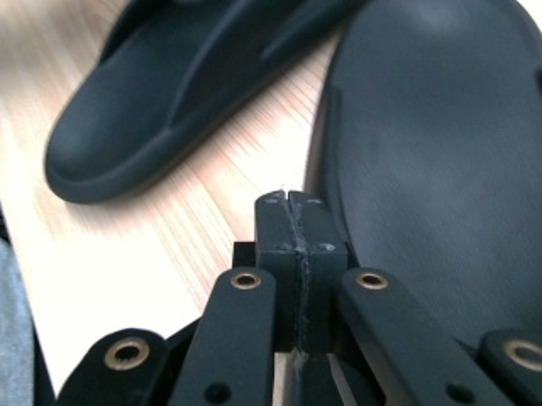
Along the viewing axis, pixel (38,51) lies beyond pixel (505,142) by 16.5 cm.
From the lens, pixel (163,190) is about 20.1 cm away.
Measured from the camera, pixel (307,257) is 7.8 cm away.
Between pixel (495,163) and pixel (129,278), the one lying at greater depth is pixel (129,278).
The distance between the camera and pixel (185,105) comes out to 17.7 cm.
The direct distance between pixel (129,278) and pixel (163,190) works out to 5.0 cm.
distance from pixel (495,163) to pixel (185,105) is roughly 13.2 cm
